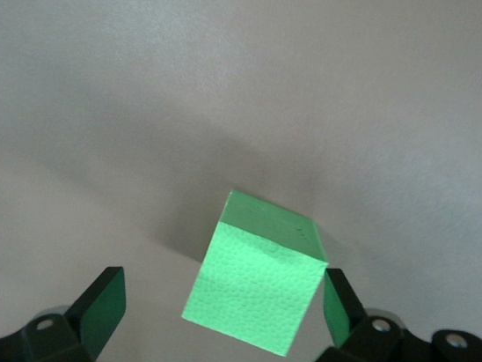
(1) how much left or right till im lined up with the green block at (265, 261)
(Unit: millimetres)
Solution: right by 20 millimetres
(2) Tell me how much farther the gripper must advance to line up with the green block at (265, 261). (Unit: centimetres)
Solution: 1.2 centimetres
